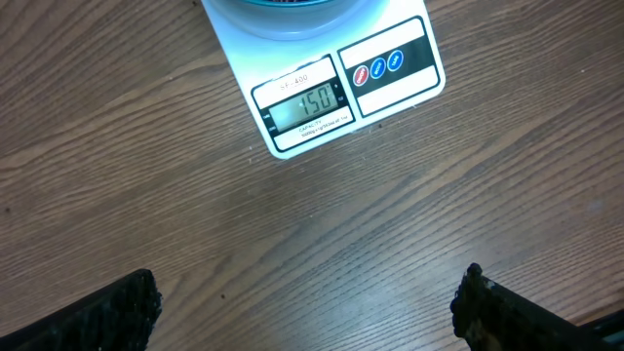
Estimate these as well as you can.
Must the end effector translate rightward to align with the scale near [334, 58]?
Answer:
yes
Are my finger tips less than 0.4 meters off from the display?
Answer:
yes
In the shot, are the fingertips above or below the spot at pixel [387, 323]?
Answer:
above
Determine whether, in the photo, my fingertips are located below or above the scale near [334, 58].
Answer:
below
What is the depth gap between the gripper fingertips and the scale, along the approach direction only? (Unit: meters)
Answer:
0.188 meters
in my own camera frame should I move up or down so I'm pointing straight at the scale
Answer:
up
